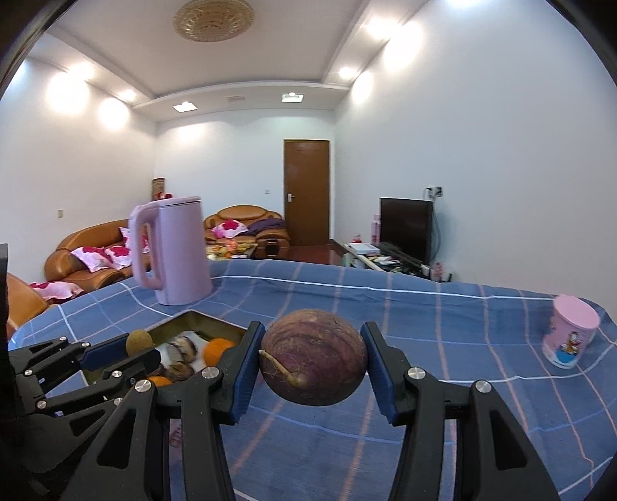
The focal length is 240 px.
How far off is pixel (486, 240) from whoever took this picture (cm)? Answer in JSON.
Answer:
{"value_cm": 106.6}
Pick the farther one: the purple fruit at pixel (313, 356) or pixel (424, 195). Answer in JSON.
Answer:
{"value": "pixel (424, 195)"}
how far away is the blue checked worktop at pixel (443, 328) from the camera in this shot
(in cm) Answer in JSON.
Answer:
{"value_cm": 32.5}
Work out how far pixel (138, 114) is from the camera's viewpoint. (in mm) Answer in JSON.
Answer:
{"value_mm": 2682}
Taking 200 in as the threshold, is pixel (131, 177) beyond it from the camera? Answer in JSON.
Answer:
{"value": false}
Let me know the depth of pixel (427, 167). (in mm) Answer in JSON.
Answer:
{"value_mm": 1547}
